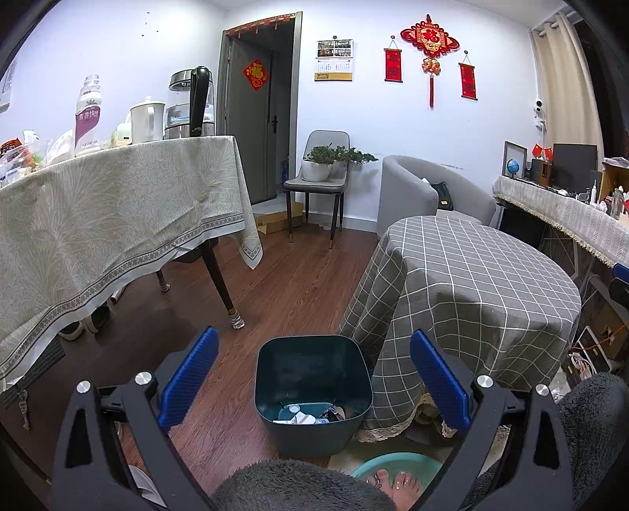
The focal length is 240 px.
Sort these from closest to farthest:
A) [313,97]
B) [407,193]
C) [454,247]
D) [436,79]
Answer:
[454,247]
[407,193]
[436,79]
[313,97]

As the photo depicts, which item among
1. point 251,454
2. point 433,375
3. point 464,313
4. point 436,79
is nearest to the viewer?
point 433,375

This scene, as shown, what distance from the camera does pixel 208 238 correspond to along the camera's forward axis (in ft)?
2.068

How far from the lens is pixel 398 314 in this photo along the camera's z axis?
1.223 feet

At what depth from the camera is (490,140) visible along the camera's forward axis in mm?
1369

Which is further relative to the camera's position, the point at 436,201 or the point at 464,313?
the point at 436,201

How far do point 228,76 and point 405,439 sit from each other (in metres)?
2.993

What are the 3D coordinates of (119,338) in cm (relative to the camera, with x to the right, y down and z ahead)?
(-85.8, 34.7, 77.8)

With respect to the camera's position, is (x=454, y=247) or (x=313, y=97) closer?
(x=454, y=247)

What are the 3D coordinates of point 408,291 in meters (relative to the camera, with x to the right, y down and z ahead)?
(0.151, 0.048, 0.357)

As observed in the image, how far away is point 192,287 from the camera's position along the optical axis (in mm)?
1185

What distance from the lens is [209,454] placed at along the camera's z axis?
451 mm

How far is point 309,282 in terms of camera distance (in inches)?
50.57

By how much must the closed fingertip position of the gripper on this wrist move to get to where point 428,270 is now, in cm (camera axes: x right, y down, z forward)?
(17.7, -2.0, 20.9)

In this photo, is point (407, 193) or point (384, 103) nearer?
point (407, 193)

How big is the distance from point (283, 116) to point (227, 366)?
296.6 centimetres

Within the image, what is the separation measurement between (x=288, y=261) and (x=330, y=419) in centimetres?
105.9

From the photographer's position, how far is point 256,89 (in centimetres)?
220.9

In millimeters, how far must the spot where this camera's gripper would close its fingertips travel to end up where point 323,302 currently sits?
1011

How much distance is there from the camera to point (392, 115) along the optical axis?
1572 mm

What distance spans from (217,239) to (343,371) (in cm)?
143.7

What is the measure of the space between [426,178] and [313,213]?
1.018 metres

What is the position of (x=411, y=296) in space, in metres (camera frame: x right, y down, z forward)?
(0.154, 0.056, 0.351)

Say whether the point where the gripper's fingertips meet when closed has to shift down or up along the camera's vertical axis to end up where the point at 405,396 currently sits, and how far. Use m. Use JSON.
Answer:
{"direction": "down", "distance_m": 0.205}

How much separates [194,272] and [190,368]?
1408 millimetres

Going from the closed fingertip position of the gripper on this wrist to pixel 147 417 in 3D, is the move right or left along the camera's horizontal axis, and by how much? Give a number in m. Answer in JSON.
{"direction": "left", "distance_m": 0.049}

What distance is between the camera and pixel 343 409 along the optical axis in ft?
1.955
